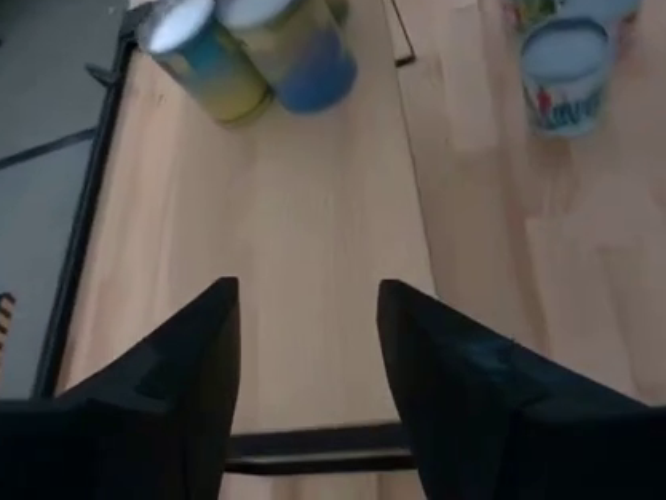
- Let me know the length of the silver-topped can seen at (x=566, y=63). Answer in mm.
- Around 96 mm, longest side.
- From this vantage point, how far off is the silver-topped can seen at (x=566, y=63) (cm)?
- Somewhere near 39.3 cm.
